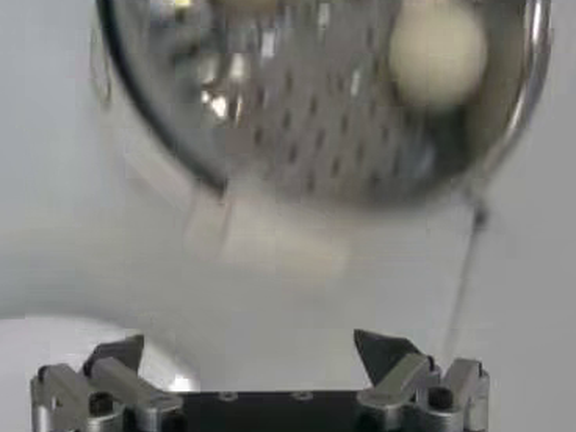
Prompt: Relative to the camera, is pixel (144, 296) nearer than pixel (321, 82)? Return a boolean.
Response: false

Prompt: Relative to the camera, is pixel (462, 83) nearer than pixel (568, 396)? Return a boolean.
Response: true

Prompt: Relative to the camera, is pixel (129, 215) nearer than pixel (536, 285)? Return a boolean.
Response: true

Prompt: Report the depth value at pixel (451, 86).
Response: Somewhere near 36.7 centimeters.

